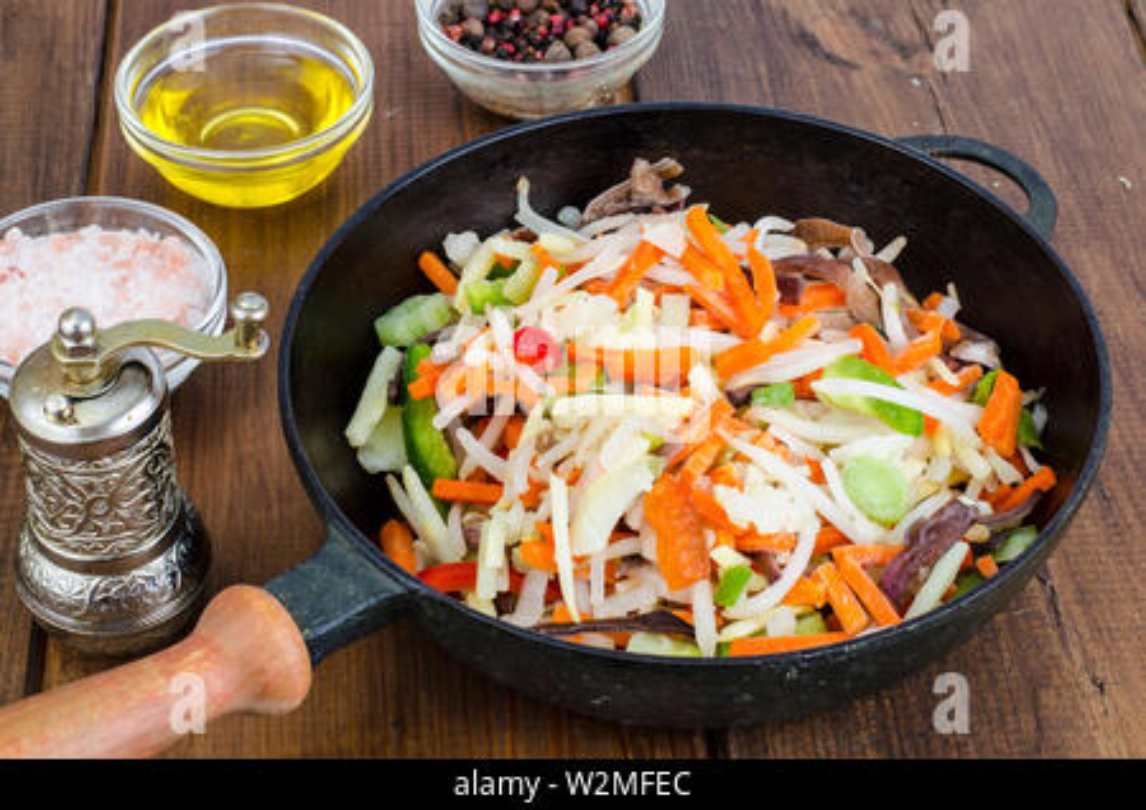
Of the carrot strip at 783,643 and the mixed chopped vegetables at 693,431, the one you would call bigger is the mixed chopped vegetables.
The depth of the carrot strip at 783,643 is 57.6 cm.
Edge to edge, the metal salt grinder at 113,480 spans 4.5 cm.
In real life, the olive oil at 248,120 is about 9.0 cm long.
